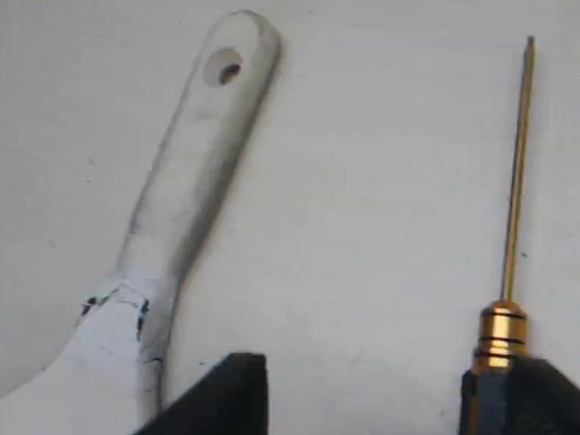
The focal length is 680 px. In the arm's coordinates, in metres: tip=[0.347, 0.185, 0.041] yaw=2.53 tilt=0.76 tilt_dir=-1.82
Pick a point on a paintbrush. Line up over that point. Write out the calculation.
Paintbrush: pixel (181, 191)
Where the gripper would land: (457, 433)
Offset right in the image ~ -0.089 m
Offset up in the image ~ 0.077 m
Image right, in the arm's axes = (cos(yaw), sin(yaw)) = (cos(2.53), sin(2.53)) = (-0.819, 0.574)
Image up, in the arm's axes = (-sin(yaw), cos(yaw)) = (-0.574, -0.819)
Move = offset right * image right + offset up * image up = -0.089 * (-0.819, 0.574) + 0.077 * (-0.574, -0.819) = (0.029, -0.114) m
Target = tip + move = (0.347, 0.185) + (0.029, -0.114) = (0.376, 0.071) m
Distance to move = sqrt(0.029**2 + (-0.114)**2) = 0.118 m
Lined up before moving (within 0.02 m)? 0.118 >= 0.02, so no
